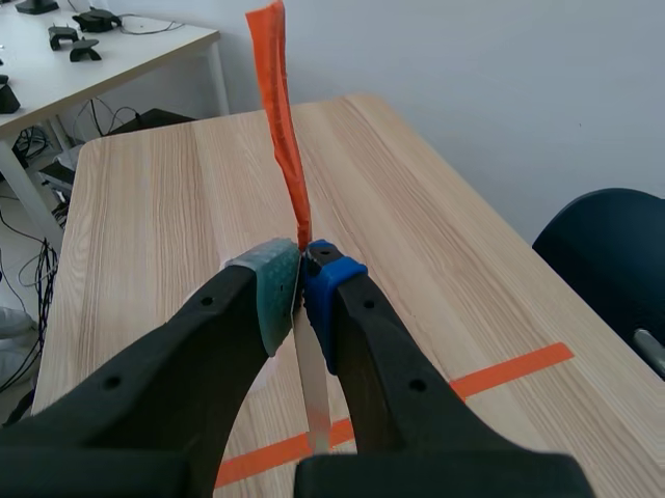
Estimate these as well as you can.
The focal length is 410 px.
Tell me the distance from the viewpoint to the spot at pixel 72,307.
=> Looks like 48.4 cm.
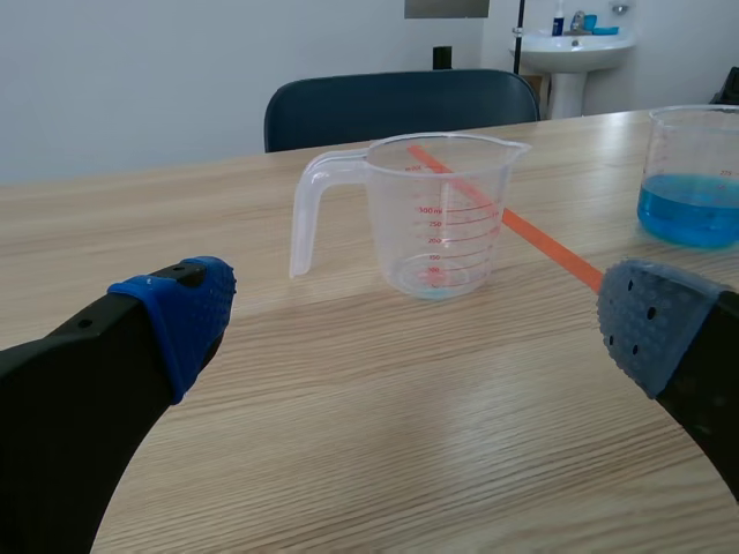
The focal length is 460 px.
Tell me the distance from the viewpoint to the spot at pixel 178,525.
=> Looks like 16.9 cm.
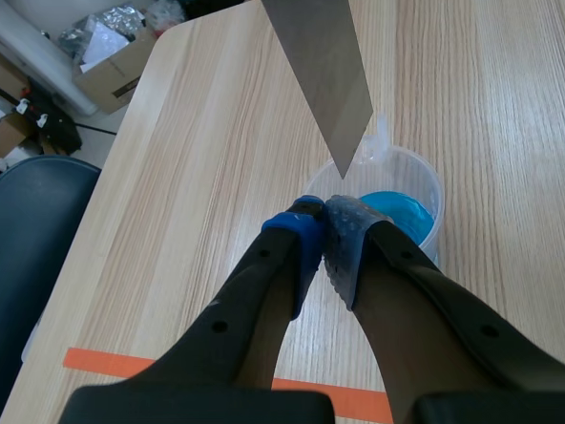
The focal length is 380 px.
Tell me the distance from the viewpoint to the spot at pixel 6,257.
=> Looks like 48.0 cm.
